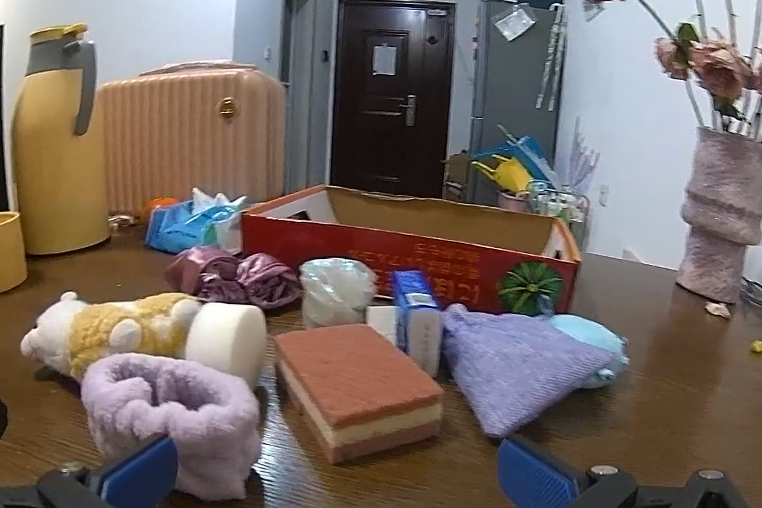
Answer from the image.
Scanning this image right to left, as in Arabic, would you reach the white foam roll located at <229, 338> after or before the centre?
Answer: After.
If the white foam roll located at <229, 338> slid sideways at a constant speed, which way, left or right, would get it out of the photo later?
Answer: Right.
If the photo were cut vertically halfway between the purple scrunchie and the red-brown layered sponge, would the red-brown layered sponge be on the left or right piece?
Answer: Right.
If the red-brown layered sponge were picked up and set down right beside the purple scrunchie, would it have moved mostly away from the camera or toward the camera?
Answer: Away from the camera.
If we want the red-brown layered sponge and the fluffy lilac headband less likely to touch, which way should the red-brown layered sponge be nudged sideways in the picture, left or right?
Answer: Right.
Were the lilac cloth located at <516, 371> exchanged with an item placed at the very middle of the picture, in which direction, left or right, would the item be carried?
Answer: Right.
